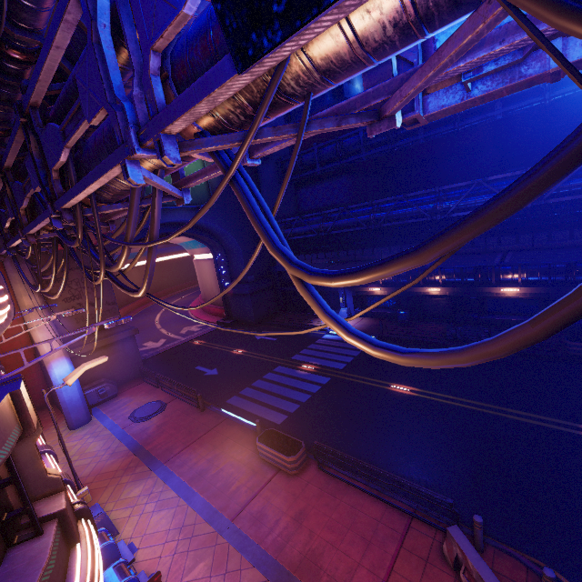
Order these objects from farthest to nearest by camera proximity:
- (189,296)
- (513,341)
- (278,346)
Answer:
1. (189,296)
2. (278,346)
3. (513,341)

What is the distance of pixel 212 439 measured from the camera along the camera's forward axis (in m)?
14.4

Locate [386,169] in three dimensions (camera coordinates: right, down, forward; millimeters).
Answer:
(11508, -14562, 34906)

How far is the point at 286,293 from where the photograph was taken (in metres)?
34.8

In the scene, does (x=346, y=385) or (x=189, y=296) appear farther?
(x=189, y=296)

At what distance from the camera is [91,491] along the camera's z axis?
489 inches

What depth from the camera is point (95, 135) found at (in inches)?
230

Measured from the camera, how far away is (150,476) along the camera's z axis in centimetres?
1269

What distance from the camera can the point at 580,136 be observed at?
72.2 inches

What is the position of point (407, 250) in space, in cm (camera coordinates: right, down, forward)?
(110, -38, 273)

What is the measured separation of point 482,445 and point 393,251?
16.4 m

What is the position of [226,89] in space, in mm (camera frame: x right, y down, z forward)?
(-595, -1870, 2701)

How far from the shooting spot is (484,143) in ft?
94.6

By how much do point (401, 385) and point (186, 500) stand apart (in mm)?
11987

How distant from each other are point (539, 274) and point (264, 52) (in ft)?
78.5

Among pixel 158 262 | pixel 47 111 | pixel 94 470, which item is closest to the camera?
pixel 47 111

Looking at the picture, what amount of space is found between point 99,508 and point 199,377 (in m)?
11.7

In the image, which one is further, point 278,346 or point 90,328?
point 278,346

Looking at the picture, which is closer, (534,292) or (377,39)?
(377,39)

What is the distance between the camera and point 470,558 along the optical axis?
23.4 feet

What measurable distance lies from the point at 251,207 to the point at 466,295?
2301 centimetres

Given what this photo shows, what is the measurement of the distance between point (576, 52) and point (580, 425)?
1485cm

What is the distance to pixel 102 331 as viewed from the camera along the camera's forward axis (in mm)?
21734
